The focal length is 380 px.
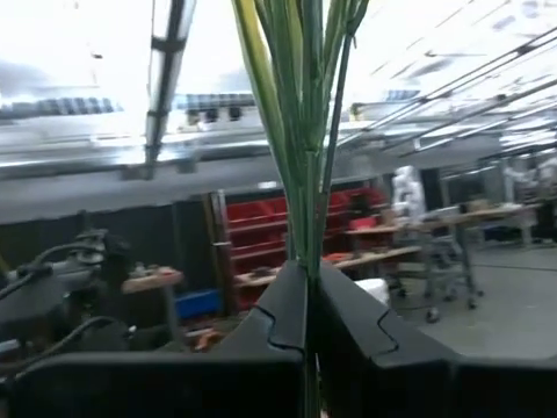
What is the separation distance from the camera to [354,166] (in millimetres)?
5360

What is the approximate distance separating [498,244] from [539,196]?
3.328 ft

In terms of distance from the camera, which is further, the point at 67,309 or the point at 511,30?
the point at 511,30

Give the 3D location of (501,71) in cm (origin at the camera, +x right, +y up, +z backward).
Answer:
(278.1, 171.2, -463.0)

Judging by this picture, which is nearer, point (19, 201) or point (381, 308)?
point (381, 308)

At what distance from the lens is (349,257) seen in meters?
3.83

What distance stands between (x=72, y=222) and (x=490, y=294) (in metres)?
4.91

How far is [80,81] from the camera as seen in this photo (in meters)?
3.60

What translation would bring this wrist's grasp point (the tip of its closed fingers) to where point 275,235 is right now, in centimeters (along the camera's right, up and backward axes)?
(-4.5, -29.3, -437.7)

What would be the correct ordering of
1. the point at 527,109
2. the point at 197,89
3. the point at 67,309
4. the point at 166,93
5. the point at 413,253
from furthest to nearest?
the point at 527,109 > the point at 197,89 > the point at 413,253 > the point at 166,93 > the point at 67,309

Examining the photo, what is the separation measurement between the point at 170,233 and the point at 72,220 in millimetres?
1168

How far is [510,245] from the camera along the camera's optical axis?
235.85 inches

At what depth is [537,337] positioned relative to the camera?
2.92 metres

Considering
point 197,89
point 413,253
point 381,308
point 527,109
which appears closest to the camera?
point 381,308

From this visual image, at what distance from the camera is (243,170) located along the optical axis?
5.14m

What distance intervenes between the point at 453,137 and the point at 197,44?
385.3cm

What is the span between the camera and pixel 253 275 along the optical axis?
3.63 meters

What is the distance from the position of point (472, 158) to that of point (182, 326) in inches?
181.92

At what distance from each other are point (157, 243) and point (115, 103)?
167.7 cm

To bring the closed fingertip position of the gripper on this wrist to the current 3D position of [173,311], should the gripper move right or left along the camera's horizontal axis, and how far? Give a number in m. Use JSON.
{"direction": "left", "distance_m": 0.796}

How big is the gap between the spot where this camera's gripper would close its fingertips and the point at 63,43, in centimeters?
382.7

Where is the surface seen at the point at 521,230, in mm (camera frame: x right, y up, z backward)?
(3752, -332, -5735)

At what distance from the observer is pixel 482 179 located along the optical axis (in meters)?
5.32

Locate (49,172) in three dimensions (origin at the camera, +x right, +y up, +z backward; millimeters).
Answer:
(-2860, 456, -4636)

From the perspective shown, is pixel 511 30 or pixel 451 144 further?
pixel 451 144

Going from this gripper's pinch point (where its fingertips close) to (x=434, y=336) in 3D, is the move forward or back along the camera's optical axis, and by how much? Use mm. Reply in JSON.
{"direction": "forward", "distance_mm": 3212}

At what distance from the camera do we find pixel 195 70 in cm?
406.9
